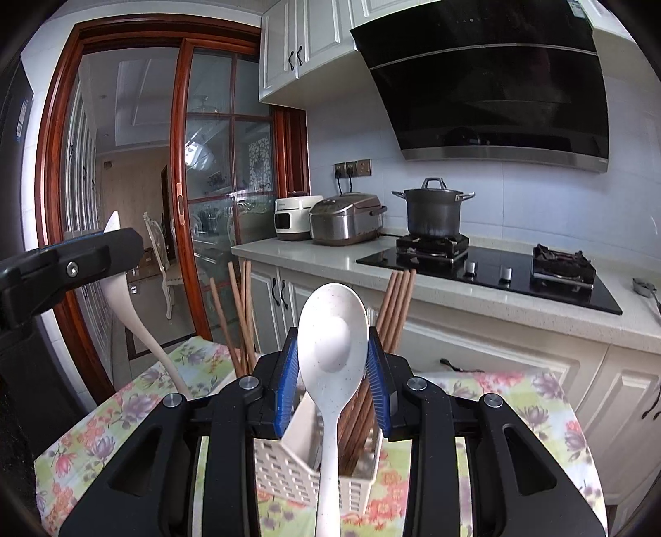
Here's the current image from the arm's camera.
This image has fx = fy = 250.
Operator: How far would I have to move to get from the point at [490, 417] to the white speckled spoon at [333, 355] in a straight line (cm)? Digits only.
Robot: 8
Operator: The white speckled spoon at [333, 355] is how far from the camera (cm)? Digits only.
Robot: 12
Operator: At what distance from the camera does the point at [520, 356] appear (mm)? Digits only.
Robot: 449
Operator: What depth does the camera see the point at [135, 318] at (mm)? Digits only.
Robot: 94
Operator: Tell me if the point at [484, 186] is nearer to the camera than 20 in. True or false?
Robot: false
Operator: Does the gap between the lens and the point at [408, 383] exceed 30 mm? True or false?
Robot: true
